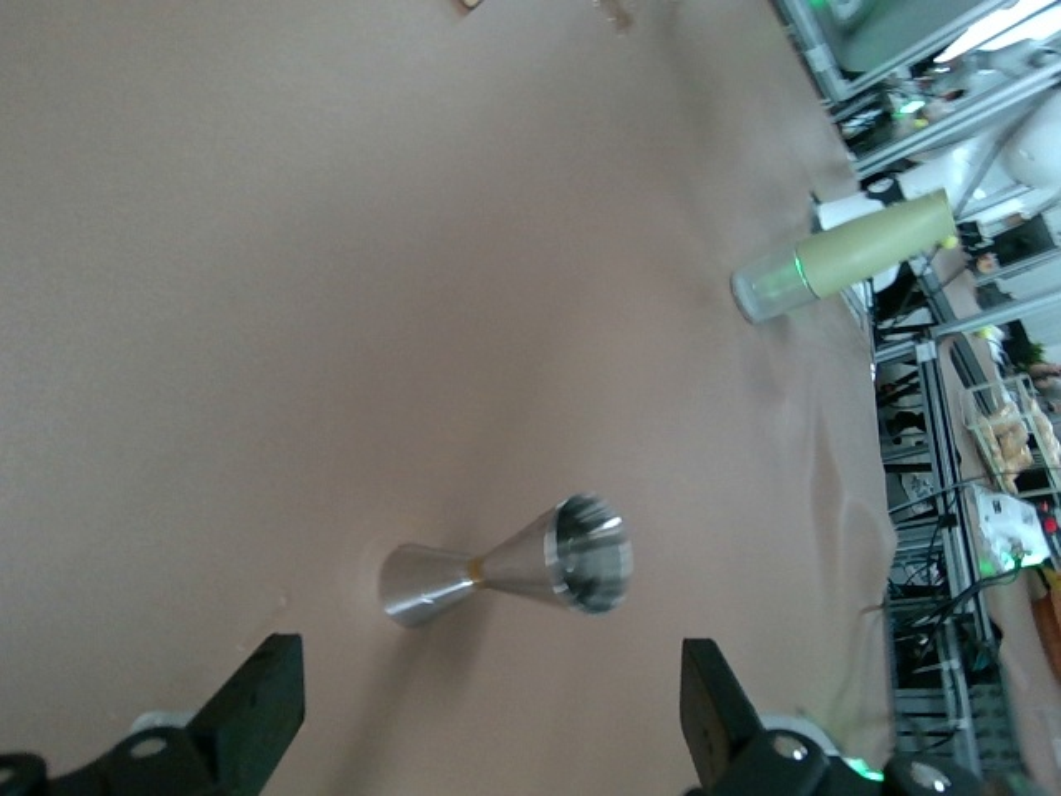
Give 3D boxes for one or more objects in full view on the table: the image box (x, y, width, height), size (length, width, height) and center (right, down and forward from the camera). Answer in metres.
silver metal jigger: [380, 494, 252, 133]; [0.047, 0.046, 0.108]; [-0.016, 0.076, 0.294] m

